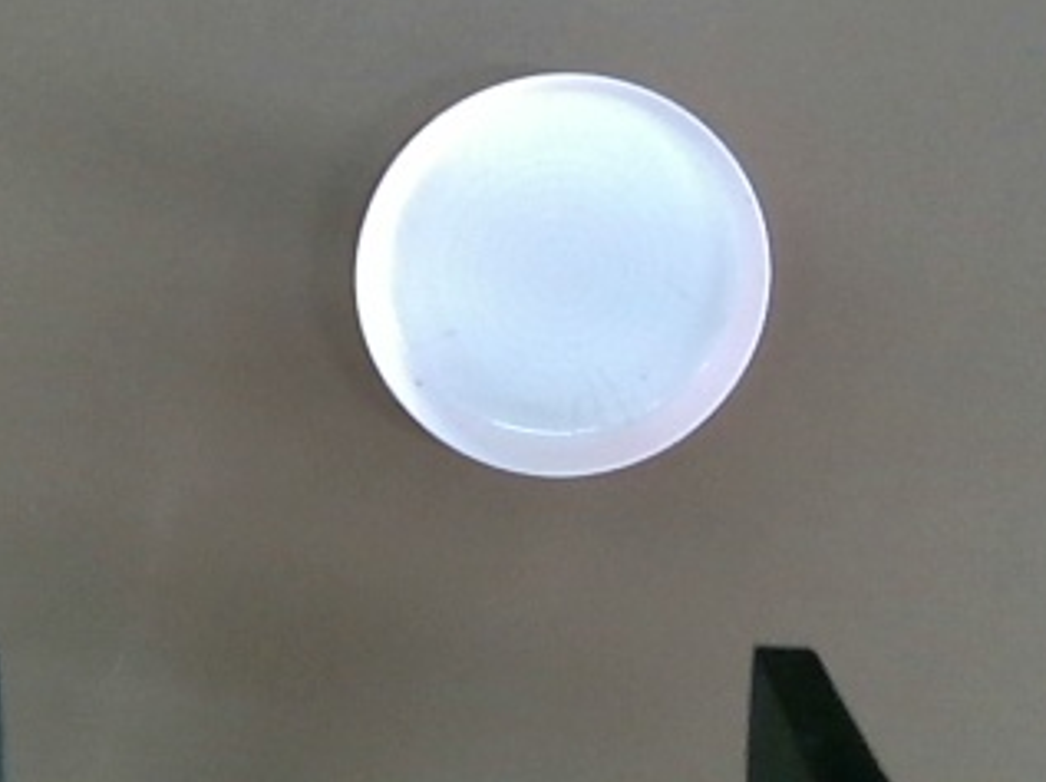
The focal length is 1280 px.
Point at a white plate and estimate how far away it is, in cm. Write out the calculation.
Pixel: (562, 239)
Edge pixels: (358, 275), (767, 275)
Size in pixels = 767 - 358 = 409 px
True size ≈ 18.4 cm
Depth = focal length × true size / size in pixels = 1280 × 18.4 / 409 = 57.6 cm
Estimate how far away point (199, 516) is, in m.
0.611
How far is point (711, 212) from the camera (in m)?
0.577
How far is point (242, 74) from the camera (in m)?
0.571
